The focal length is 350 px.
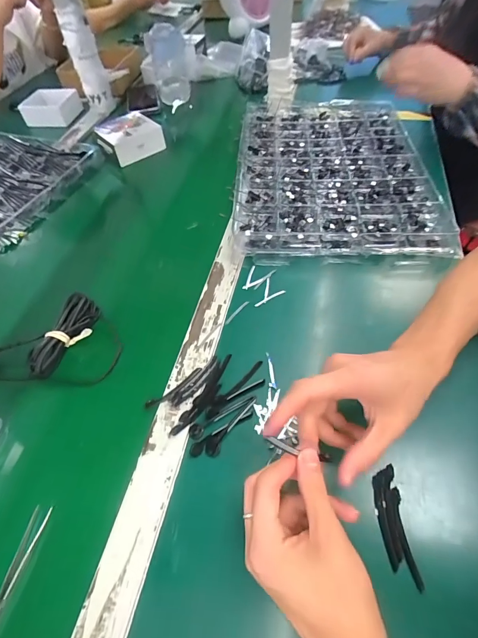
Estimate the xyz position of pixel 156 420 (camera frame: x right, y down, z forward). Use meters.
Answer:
(-0.086, 0.106, 0.366)

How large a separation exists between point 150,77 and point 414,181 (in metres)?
0.759

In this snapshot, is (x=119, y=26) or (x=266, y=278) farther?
(x=119, y=26)

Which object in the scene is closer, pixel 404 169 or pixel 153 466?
pixel 153 466

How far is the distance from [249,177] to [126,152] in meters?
0.281

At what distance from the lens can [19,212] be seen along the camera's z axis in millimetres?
602

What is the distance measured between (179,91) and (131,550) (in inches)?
38.29

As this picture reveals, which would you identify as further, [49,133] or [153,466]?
[49,133]

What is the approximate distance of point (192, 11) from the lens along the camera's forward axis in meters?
1.351

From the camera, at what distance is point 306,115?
2.346ft

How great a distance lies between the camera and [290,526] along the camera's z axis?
273 mm

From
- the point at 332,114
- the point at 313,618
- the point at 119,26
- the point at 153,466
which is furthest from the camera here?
the point at 119,26

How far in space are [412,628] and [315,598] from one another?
27.3cm

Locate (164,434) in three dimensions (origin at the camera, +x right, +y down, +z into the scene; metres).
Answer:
(-0.075, 0.117, 0.357)

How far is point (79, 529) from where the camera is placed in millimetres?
565

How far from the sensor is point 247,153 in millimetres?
641

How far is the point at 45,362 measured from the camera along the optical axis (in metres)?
0.403

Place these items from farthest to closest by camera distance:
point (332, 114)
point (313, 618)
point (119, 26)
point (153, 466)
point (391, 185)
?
point (119, 26) > point (332, 114) > point (391, 185) > point (153, 466) > point (313, 618)

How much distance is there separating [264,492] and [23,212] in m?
0.623

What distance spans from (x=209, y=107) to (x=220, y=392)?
2.841ft

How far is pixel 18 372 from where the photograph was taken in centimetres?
46.6

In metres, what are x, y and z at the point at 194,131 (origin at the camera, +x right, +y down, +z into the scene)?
(-0.122, -0.509, 0.951)

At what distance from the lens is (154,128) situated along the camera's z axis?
70.4 centimetres
